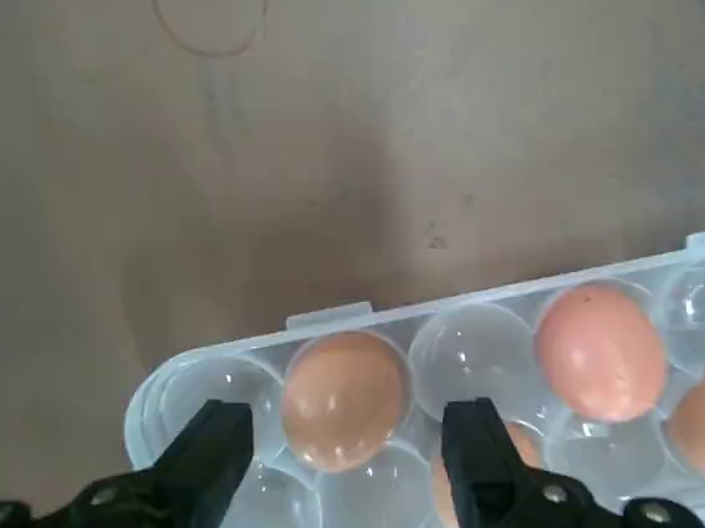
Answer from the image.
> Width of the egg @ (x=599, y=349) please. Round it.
4 centimeters
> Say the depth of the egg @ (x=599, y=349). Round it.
16 centimeters
